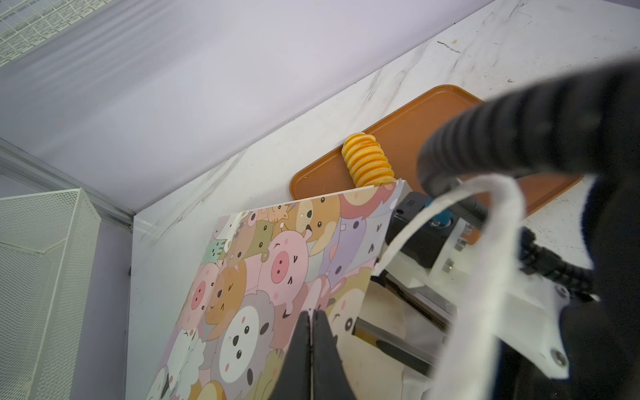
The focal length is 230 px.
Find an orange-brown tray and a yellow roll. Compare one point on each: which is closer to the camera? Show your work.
Orange-brown tray: pixel (401, 132), depth ≈ 43.5 cm
Yellow roll: pixel (367, 163), depth ≈ 37.3 cm
Compare the depths: 37.3 < 43.5
Closer: yellow roll
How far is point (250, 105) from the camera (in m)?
0.510
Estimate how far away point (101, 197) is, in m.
0.505
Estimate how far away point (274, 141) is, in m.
0.528
